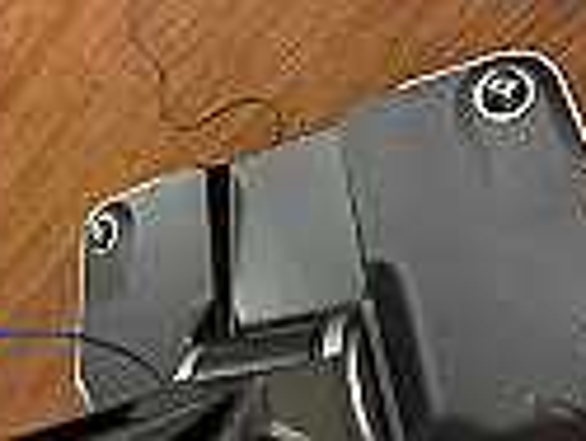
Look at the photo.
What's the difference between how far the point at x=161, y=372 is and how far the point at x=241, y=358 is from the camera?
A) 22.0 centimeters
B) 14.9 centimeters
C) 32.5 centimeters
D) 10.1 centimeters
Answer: B)
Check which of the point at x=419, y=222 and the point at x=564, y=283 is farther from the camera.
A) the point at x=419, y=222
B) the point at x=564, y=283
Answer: A)
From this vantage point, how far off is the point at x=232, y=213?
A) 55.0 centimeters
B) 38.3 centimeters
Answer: A)
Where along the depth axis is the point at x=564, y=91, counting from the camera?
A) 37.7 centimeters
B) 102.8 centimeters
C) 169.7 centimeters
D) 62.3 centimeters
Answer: A)
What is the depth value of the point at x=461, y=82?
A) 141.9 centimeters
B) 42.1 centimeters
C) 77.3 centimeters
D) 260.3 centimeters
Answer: B)
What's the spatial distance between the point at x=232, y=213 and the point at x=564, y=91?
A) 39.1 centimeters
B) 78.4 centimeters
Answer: A)
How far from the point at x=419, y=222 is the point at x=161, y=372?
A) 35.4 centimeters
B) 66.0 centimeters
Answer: A)
